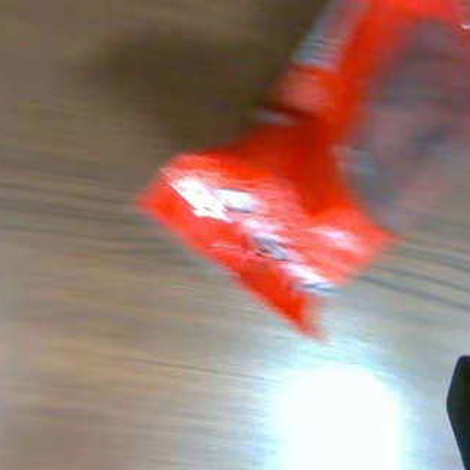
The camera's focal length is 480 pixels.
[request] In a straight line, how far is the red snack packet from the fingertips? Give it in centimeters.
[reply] 10.2 centimetres
